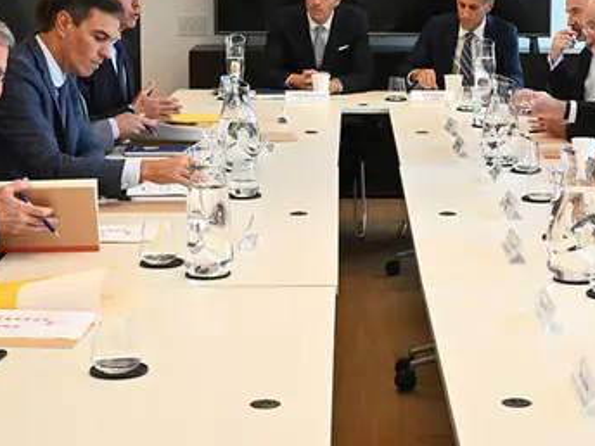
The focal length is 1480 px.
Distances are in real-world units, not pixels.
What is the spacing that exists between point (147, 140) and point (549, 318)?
10.4 feet

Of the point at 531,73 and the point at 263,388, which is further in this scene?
the point at 531,73

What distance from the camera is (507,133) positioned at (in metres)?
5.35

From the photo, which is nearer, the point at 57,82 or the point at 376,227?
the point at 57,82

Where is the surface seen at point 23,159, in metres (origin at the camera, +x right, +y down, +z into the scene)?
(-0.89, -0.21, 4.88)

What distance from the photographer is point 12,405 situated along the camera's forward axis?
8.53 ft

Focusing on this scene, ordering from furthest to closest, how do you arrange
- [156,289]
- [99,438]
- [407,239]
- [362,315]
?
[407,239], [362,315], [156,289], [99,438]

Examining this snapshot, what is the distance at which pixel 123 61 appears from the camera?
698 cm

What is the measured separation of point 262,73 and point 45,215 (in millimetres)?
4510

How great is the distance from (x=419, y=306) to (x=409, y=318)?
0.22 meters

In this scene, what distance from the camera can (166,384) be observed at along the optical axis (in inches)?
107

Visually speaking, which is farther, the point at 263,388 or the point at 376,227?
the point at 376,227

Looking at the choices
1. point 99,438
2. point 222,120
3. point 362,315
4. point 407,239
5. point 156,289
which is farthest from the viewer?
point 407,239

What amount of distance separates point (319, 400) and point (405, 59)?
23.3 ft

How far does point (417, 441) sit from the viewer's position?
15.8ft

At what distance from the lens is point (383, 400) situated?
5236 mm

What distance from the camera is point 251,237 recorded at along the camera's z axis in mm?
3962

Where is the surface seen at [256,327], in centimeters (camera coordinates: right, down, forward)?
(-8, 22, 311)

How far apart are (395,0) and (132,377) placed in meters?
7.54

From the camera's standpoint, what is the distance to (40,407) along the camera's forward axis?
259cm

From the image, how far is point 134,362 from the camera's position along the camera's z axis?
2.81 m

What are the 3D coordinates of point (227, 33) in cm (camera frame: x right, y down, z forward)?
(-47, -128, 1008)

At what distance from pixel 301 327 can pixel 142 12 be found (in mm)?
7447
